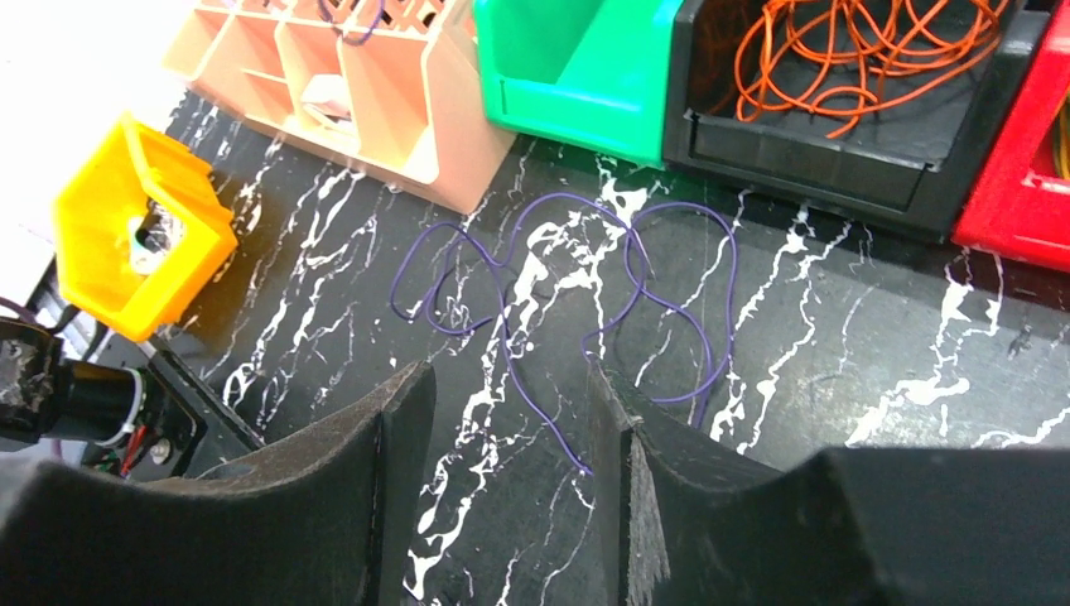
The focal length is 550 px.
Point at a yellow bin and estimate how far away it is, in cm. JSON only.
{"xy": [143, 171], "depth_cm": 42.9}
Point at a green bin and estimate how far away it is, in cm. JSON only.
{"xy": [573, 53], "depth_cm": 35.1}
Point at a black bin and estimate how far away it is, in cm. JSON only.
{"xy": [890, 176], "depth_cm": 20.2}
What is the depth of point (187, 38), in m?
0.46
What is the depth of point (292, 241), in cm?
44.0
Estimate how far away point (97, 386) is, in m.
0.42
